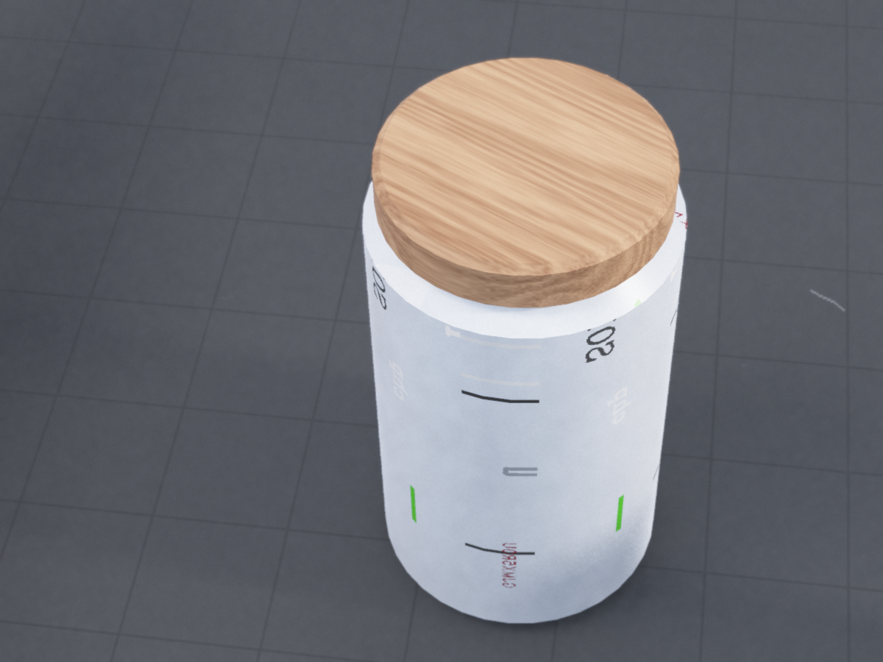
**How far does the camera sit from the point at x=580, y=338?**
42.6 cm

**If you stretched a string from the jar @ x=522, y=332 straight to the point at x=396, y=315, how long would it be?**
3.4 cm

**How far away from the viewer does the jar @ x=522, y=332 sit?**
42.3 cm

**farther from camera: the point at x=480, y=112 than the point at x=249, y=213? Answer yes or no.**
No

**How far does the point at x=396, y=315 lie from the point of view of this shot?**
44.0 cm

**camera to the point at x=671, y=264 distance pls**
43.6 cm

